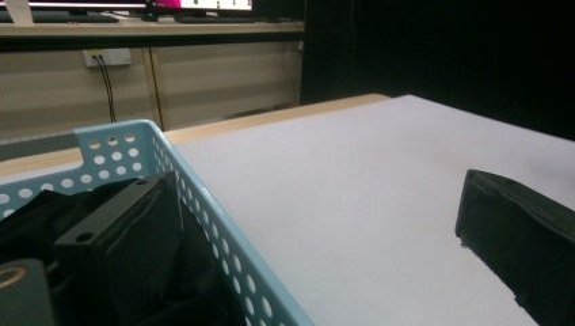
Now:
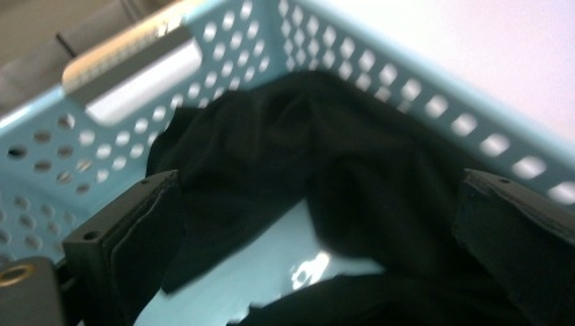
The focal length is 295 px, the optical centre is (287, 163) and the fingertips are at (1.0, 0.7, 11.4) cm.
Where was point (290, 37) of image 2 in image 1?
[157, 164]
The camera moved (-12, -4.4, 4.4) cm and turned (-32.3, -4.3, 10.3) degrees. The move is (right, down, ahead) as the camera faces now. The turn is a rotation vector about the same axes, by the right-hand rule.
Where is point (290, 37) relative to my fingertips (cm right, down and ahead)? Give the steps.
Same point in image 1: (157, 164)
Lens distortion: small
With the camera's turn undone = (157, 164) rotated by (32.3, 4.3, -10.3) degrees = (152, 9)
Disparity in x = 152 - 290 = -138 px
Pixels from centre = 152 - 287 = -135 px
Depth = (focal length × move right - pixels from centre × move ahead) / disparity = (295 × (-12) - (-135) × 4.4) / (-138) = (-3540 - (-594)) / (-138) = -2946 / (-138) = 21.3 cm
Right of the camera = (x - centre x) × depth / focal length = (290 - 287) × 21.3 / 295 = 0.2 cm
Down from the camera = (y - centre y) × depth / focal length = (37 - 163) × 21.3 / 295 = -9.1 cm
From the fingertips = (right, down, depth) - fingertips = (0.2, -9.1, 21.3) - (1.0, 0.7, 11.4) = (-0.8, -9.8, 9.9) cm
Is that point where the fingertips would close? no
